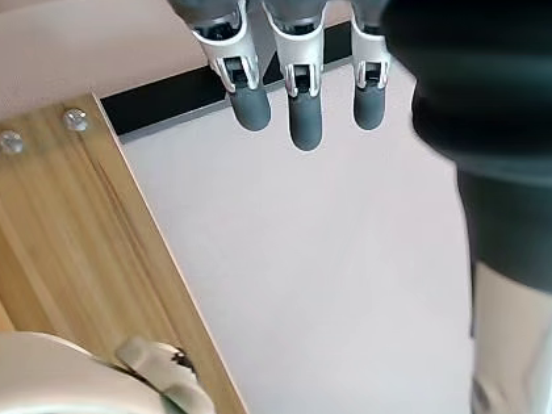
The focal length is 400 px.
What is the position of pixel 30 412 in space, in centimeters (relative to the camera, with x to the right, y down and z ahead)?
(-3.6, 3.1, 6.7)

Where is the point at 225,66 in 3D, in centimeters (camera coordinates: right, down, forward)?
(-1.7, -5.0, 14.2)

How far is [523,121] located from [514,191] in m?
0.01

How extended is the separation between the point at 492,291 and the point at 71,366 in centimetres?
7.3

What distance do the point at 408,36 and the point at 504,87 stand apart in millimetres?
15

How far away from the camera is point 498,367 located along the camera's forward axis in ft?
0.22

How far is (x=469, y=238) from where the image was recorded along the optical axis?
6.5cm

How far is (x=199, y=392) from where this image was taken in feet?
0.30

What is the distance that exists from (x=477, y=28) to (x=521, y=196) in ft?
0.08

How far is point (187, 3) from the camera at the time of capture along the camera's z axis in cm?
8.0

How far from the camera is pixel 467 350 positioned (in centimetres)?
31.1

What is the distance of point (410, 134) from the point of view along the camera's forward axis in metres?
0.31

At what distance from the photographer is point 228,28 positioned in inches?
4.61

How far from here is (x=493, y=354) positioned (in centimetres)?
6.8

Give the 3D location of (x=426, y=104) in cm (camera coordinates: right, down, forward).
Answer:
(2.3, -1.6, 5.9)

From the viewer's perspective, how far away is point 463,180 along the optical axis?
61mm
